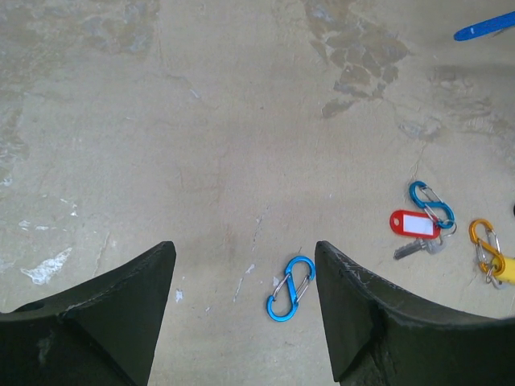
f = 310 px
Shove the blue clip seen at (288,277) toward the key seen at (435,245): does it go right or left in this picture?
right

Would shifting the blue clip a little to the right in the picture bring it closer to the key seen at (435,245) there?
yes

